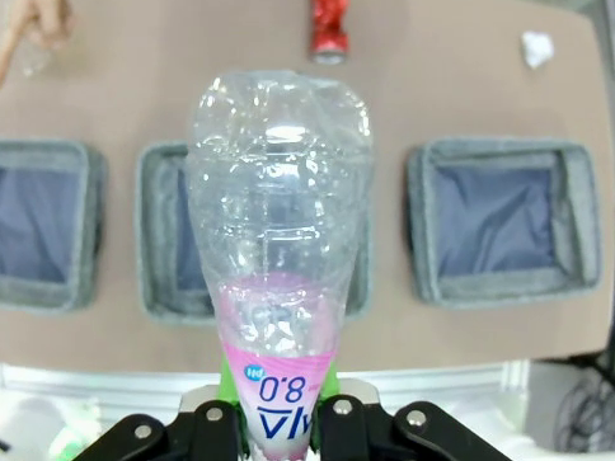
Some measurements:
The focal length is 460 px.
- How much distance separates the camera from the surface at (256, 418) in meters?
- about 0.105 m
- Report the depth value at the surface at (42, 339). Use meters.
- about 0.588 m
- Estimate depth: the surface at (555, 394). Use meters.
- about 1.645 m
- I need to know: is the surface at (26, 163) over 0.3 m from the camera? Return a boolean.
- true
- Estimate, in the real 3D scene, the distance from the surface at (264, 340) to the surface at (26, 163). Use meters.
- about 0.632 m
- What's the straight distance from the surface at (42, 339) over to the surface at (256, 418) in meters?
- about 0.620 m
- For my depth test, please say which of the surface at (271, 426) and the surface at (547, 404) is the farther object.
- the surface at (547, 404)
